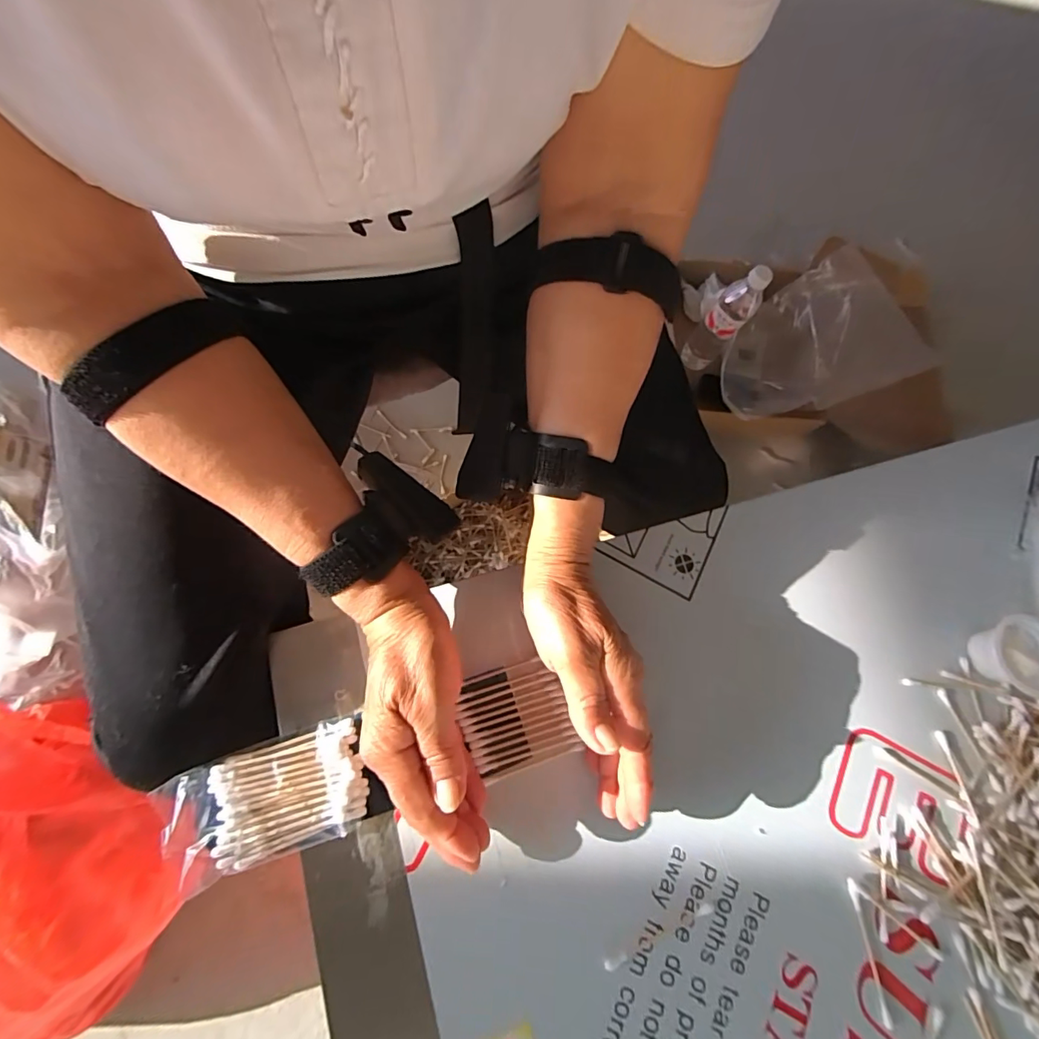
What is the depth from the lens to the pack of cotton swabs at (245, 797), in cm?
28.3
